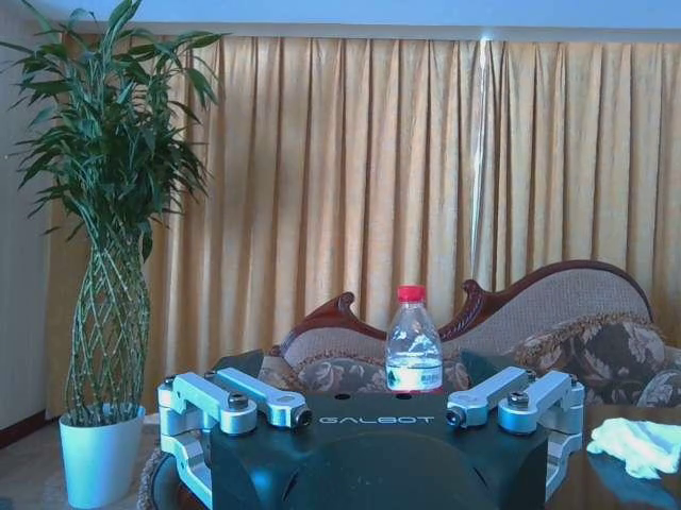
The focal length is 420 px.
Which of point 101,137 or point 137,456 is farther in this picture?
point 137,456

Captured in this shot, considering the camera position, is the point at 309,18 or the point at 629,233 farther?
the point at 629,233

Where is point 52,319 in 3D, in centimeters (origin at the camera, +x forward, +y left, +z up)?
(246.8, 172.7, -34.9)

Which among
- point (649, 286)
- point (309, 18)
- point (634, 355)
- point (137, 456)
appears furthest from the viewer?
point (649, 286)

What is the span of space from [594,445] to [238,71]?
8.392 ft

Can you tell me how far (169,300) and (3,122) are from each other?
1251mm

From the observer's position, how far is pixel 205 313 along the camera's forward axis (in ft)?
8.013

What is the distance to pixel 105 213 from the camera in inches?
68.70

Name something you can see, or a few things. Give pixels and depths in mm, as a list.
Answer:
- scrap [638,444]: 490 mm
- bottle [413,345]: 476 mm

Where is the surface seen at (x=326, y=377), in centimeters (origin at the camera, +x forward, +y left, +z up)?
(160.0, 6.5, -44.7)

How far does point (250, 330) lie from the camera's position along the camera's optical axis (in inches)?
98.29

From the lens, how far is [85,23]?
2.289m

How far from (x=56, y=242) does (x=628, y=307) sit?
3.026 meters

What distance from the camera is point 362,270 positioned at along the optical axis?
8.084 feet

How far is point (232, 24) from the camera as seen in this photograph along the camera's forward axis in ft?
7.625

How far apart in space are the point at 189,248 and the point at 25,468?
132.7 centimetres

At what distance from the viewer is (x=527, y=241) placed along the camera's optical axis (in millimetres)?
2471

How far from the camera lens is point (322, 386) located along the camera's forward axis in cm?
158.1
